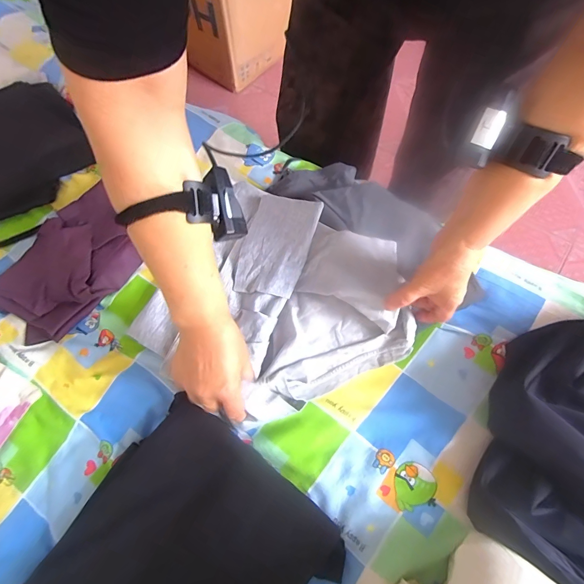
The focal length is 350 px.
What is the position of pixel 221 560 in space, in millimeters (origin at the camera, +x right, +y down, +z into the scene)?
(-75, 285, 370)

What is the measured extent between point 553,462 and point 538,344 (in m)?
0.133

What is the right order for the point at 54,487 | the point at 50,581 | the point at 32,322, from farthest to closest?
the point at 32,322 → the point at 54,487 → the point at 50,581

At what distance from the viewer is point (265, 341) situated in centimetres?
46.7

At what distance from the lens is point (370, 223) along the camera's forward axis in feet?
1.647

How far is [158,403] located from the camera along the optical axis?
460 mm

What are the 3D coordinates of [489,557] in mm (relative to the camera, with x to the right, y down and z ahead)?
(190, 255, 335)

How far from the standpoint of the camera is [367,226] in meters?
0.498

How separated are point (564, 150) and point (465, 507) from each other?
1.267 feet

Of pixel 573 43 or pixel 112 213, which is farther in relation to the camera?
pixel 112 213

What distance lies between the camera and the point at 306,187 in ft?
1.791

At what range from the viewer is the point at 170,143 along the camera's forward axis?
0.269 m

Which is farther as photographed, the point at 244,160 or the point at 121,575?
the point at 244,160

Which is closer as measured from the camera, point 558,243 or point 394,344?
point 394,344

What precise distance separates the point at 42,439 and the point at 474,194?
0.595m

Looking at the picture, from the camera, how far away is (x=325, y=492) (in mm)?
413

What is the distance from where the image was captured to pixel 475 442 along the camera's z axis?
17.05 inches

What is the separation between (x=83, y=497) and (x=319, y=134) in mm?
655

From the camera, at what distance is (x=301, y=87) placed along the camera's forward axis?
1.810 ft

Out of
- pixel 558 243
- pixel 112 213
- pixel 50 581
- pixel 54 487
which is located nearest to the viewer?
pixel 50 581

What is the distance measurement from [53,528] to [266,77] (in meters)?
1.436

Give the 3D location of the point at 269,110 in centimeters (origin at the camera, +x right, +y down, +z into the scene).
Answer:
(-8.8, -69.7, 134.2)

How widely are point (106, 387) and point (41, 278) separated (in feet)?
0.630
